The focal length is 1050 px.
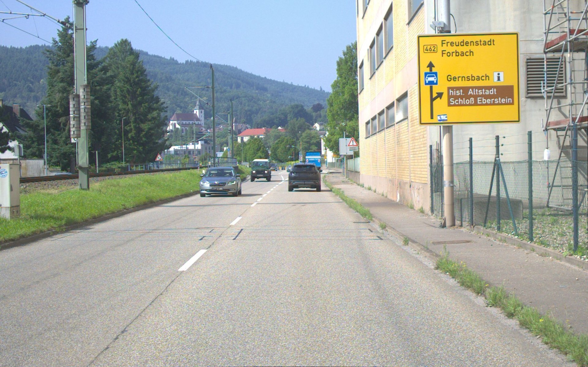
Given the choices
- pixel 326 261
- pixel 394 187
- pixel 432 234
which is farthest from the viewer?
pixel 394 187

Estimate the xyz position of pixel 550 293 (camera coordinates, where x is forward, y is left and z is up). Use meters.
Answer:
(11.88, -2.92, -1.28)

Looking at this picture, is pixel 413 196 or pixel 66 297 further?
pixel 413 196

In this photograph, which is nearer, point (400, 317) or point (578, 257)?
point (400, 317)

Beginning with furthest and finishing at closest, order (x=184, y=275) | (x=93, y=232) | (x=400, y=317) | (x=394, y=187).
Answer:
(x=394, y=187)
(x=93, y=232)
(x=184, y=275)
(x=400, y=317)

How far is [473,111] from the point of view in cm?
2302

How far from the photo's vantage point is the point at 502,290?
12.2 meters

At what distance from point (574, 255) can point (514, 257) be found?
151 cm

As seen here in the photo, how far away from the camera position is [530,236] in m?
18.2

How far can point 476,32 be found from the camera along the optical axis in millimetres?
28178

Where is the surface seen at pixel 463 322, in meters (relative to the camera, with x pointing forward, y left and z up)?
(10.61, -1.73, -1.43)

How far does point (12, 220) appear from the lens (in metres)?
22.6

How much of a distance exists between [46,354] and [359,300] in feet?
14.9

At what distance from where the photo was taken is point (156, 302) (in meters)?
12.0

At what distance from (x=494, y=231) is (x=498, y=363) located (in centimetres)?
1257

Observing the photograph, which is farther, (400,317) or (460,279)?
(460,279)

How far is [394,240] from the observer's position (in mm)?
21718

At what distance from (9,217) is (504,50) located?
468 inches

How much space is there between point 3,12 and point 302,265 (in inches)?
1002

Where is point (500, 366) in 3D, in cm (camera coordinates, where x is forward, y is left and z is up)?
(834, -166, -147)

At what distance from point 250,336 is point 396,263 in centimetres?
750

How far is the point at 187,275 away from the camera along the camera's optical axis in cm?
1495

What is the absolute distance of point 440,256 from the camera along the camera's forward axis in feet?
56.7
